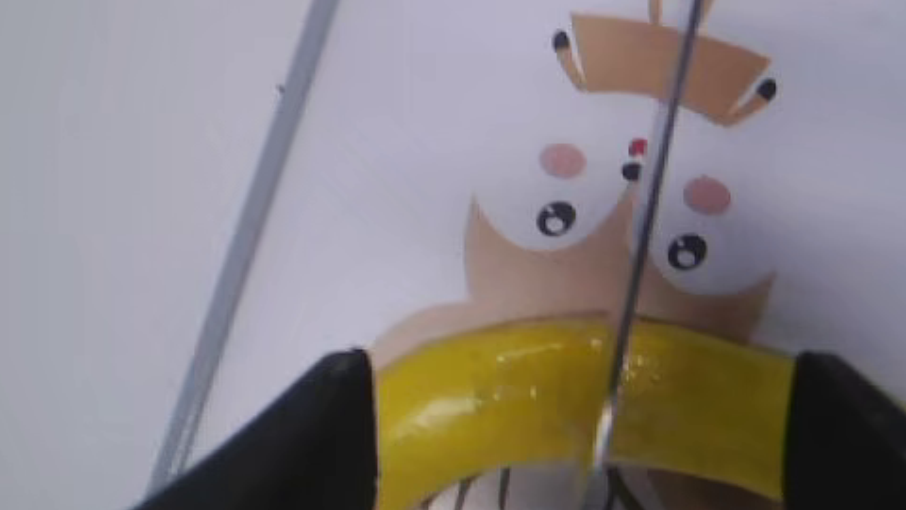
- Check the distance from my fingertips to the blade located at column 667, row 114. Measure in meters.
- About 0.156 meters
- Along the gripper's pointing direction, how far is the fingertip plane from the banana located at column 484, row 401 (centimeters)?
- About 8.7 centimeters
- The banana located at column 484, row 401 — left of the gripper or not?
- Yep
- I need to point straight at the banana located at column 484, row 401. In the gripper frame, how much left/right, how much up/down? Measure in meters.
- Left 0.021 meters; down 0.054 meters
